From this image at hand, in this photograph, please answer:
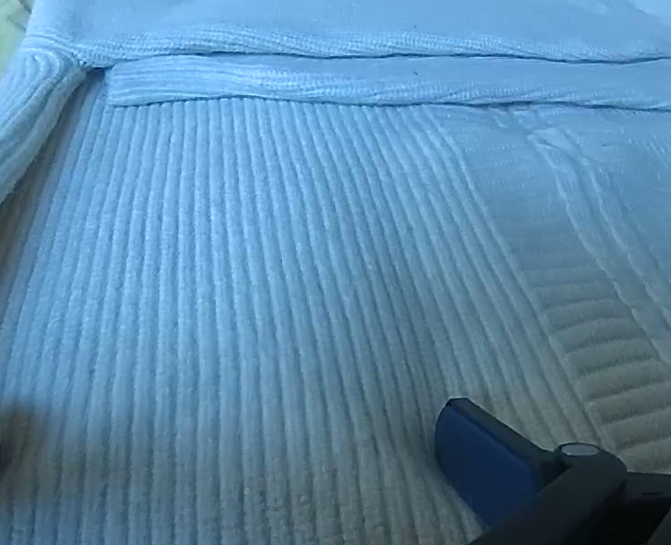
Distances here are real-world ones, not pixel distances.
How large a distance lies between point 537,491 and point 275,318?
8.9cm

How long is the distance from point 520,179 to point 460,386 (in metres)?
0.102

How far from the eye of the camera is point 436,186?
0.229m

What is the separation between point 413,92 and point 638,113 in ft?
0.386

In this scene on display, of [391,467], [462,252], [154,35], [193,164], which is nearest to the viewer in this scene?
[391,467]

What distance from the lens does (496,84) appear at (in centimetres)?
29.3

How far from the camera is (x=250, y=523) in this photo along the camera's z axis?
12.8 cm

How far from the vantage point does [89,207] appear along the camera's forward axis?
202 mm

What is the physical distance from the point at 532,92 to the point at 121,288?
205 mm

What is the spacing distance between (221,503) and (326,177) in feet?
0.413

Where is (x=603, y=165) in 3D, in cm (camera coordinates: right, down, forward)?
(10.5, -4.0, 24.9)

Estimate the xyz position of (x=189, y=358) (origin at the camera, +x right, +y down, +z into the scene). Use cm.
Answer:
(-3.5, 2.1, 16.0)

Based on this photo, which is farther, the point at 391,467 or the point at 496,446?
the point at 391,467

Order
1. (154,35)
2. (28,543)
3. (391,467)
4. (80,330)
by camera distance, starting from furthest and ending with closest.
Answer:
(154,35) → (80,330) → (391,467) → (28,543)

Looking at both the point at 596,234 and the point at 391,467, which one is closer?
the point at 391,467

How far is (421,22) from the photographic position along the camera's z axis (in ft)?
1.090

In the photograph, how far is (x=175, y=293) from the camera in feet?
0.580

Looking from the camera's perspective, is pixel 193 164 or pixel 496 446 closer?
pixel 496 446

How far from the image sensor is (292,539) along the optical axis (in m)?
0.127

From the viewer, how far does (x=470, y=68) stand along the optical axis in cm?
30.5

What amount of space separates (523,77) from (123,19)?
192 millimetres

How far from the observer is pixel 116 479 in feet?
0.433

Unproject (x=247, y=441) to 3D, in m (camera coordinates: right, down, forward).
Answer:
(-0.018, 0.036, 0.144)
